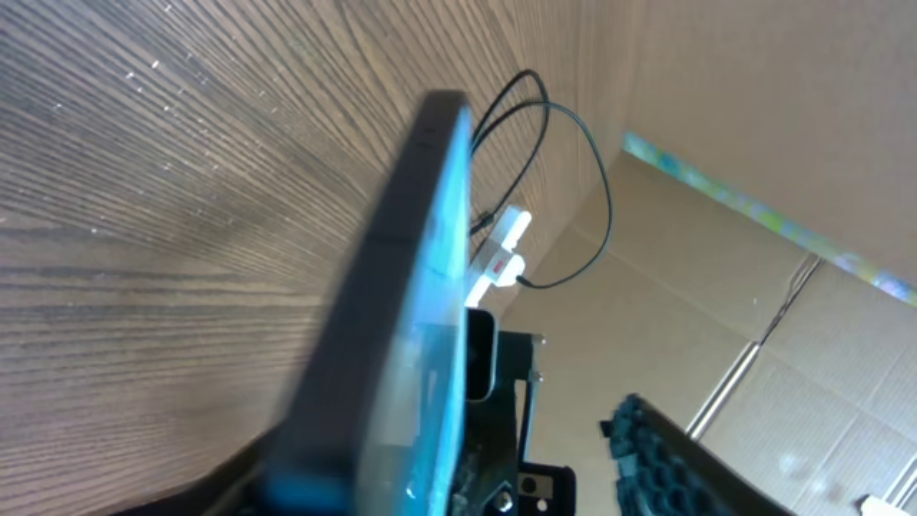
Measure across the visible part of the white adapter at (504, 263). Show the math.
Physical size ≈ 6.7 cm
Endpoints: (480, 247), (519, 273)
Size in the image = √((519 − 480)² + (273 − 247)²) = 47 px
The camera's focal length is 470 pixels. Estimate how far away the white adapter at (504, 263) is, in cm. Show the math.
Distance from the camera = focal length × physical size ÷ size in the image = 470 × 6.7 ÷ 47 = 67.0 cm
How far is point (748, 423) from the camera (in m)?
0.890
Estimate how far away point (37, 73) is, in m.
0.163
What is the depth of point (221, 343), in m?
0.326
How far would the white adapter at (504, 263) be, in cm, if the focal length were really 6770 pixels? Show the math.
Distance from the camera = focal length × physical size ÷ size in the image = 6770 × 6.7 ÷ 47 = 965.1 cm
